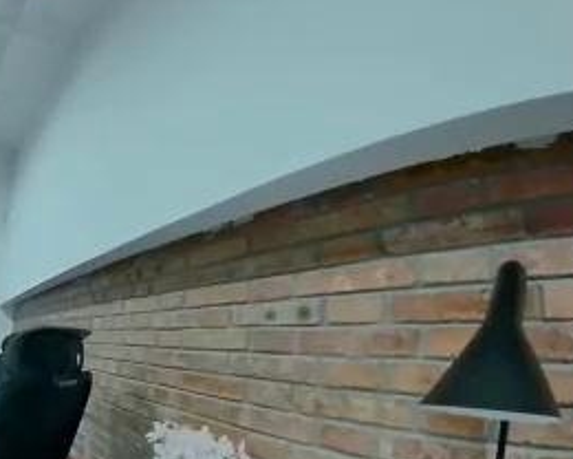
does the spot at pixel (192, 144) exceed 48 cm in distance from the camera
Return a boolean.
true
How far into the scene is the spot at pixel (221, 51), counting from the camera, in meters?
0.866 m
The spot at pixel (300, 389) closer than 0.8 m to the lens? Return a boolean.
true
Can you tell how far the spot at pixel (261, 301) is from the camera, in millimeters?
765 mm
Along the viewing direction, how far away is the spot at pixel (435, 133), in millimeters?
525 mm
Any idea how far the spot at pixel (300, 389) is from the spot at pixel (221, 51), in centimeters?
83.6 cm
